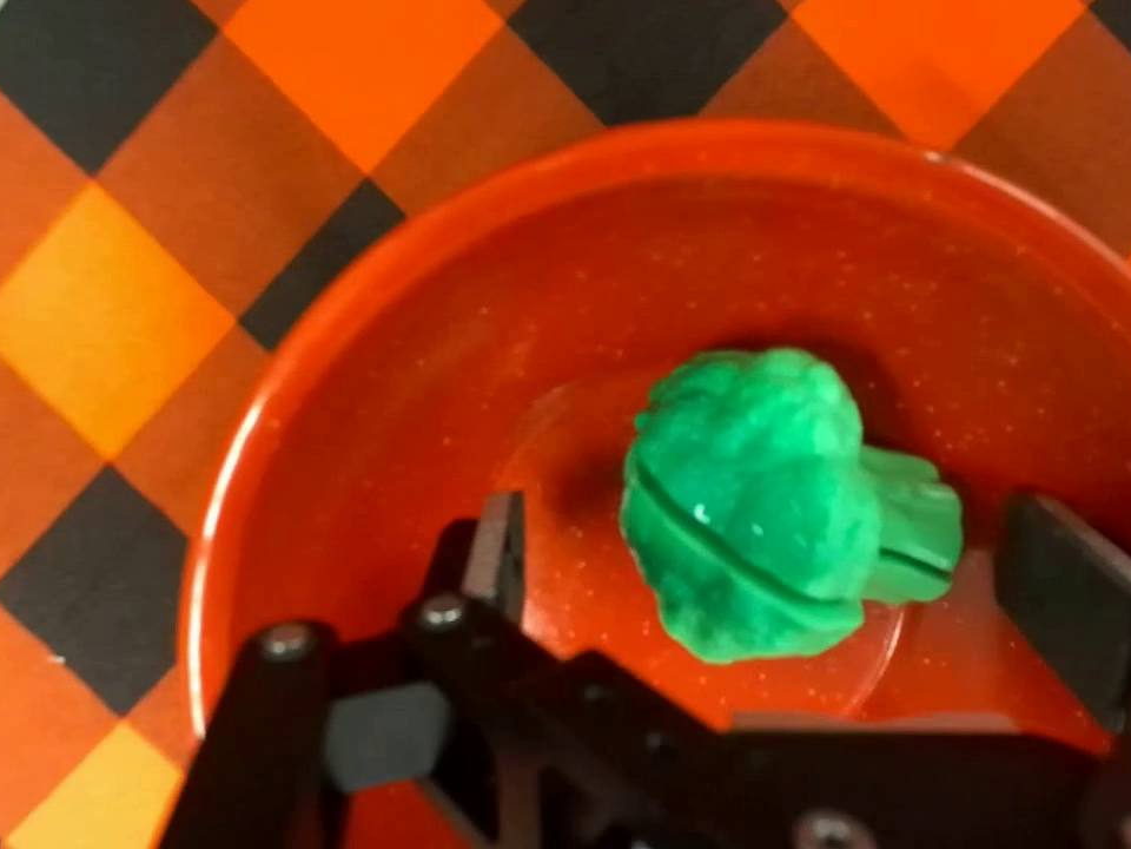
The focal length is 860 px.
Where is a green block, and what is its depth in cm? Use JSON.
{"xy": [758, 508], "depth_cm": 12.9}
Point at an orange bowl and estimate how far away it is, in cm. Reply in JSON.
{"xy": [570, 248], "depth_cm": 14.0}
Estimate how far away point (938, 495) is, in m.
0.153
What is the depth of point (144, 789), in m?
0.200
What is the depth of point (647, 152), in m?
0.120
